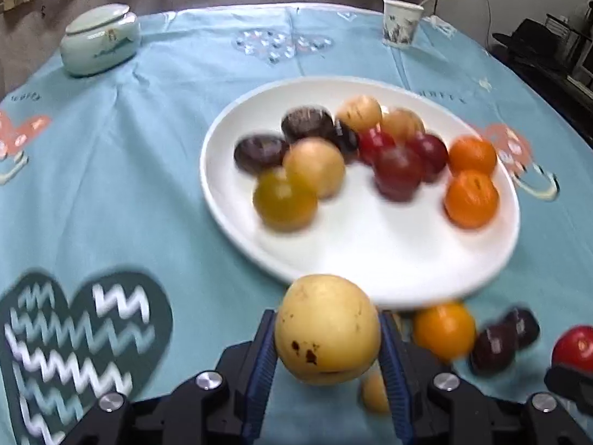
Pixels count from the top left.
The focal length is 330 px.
If the fingers spread to 2 centimetres, is the pale yellow pear at (327, 328) too wide for them? Answer: yes
If someone dragged the pale yellow pear at (327, 328) to the plate at (370, 263), would that drag bring the object closer to the camera or farther from it? Answer: farther
